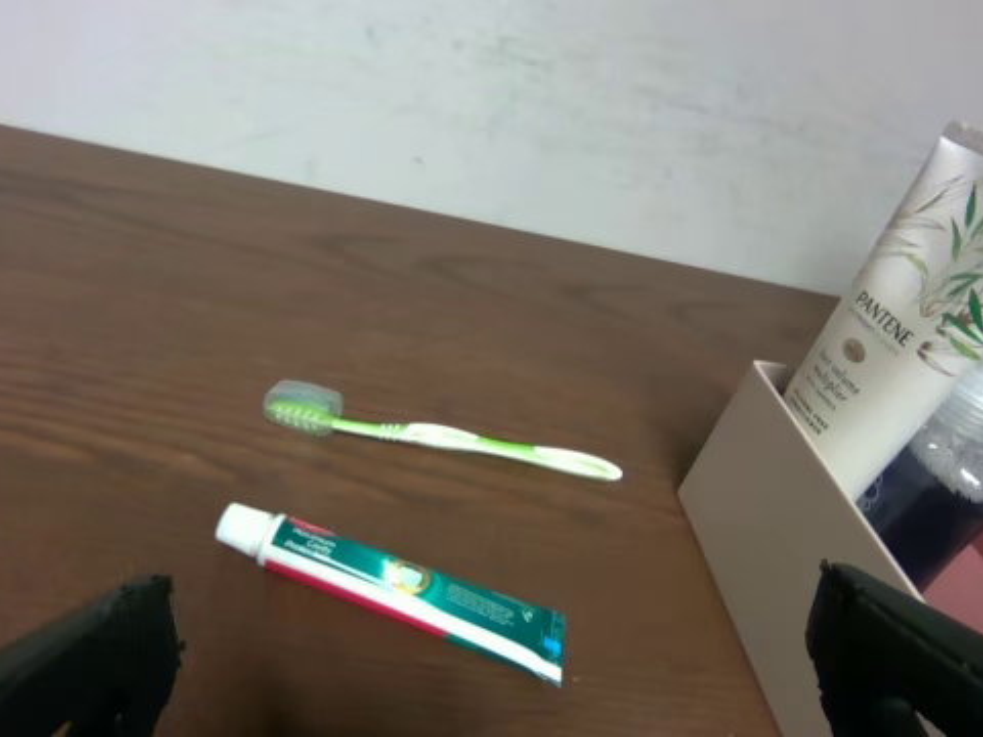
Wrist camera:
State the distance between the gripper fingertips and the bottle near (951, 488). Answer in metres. Estimated at 0.243 m.
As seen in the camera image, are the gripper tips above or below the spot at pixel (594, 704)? In the camera image, the gripper tips are above the spot at pixel (594, 704).
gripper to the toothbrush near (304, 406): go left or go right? The toothbrush near (304, 406)? left.
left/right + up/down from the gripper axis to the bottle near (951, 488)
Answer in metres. The gripper should go 0.182 m right and 0.081 m down.
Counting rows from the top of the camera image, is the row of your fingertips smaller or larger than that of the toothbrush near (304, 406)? The row number is larger for the fingertips.
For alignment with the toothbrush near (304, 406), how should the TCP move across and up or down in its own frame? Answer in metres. It's 0.089 m left and 0.090 m down.
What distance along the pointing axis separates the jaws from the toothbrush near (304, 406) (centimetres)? Approx. 22.0 cm.
